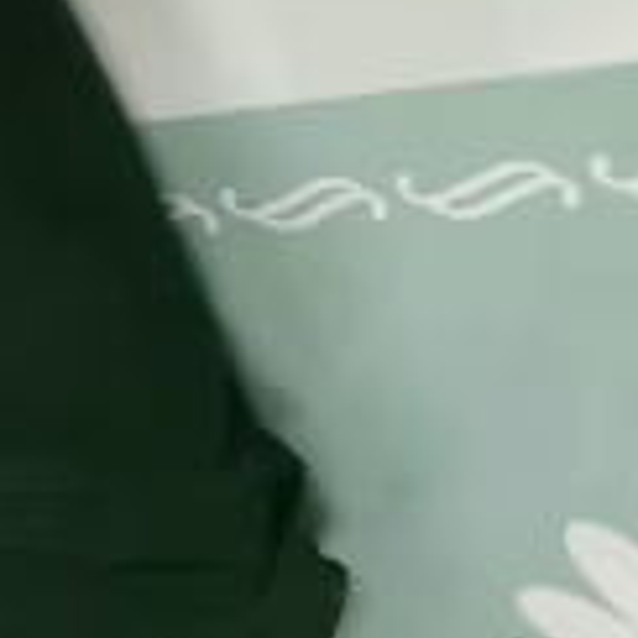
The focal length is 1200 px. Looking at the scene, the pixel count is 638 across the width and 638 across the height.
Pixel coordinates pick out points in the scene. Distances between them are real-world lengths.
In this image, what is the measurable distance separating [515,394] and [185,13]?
98mm

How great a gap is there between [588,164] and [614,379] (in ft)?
0.14

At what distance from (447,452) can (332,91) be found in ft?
0.26

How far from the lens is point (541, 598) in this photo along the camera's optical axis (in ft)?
0.86

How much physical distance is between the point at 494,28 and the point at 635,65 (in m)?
0.03

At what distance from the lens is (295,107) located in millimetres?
232

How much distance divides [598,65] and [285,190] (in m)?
0.07

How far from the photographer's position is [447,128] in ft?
0.74

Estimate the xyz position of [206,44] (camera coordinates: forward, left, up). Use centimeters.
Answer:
(23.3, 2.1, 5.1)

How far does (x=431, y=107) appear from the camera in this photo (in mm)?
224

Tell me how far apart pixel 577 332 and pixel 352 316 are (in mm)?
46

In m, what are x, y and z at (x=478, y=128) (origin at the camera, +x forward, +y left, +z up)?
(0.222, -0.029, 0.034)

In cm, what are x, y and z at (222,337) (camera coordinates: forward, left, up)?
(26.1, 2.1, -0.4)

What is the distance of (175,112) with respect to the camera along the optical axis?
9.49 inches

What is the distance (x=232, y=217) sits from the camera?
0.810ft

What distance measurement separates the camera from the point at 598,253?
0.737ft

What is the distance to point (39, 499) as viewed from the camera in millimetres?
297

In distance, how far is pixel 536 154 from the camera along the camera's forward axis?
0.725 feet
